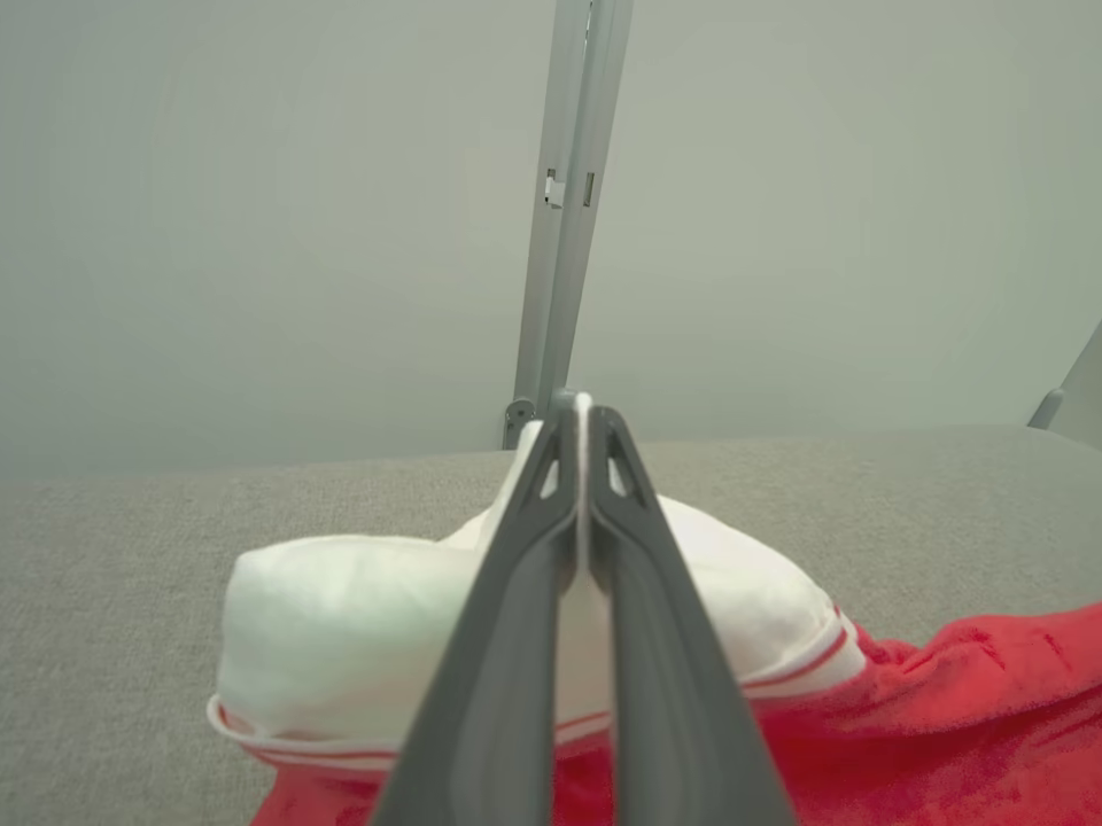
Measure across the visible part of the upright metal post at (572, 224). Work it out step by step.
True size ~ 6.9 cm
Opposite edges: (532, 220), (594, 227)
Apparent size = sqrt((594 - 532)**2 + (227 - 220)**2) = 62 px
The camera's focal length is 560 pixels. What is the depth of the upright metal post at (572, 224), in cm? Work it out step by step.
Distance from the camera = focal length * true size / apparent size = 560 * 6.9 / 62 = 62.3 cm
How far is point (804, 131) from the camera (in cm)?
62.3
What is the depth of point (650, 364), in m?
0.724
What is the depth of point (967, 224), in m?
0.759
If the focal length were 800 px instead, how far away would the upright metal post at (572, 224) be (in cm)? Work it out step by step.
Distance from the camera = focal length * true size / apparent size = 800 * 6.9 / 62 = 89.0 cm
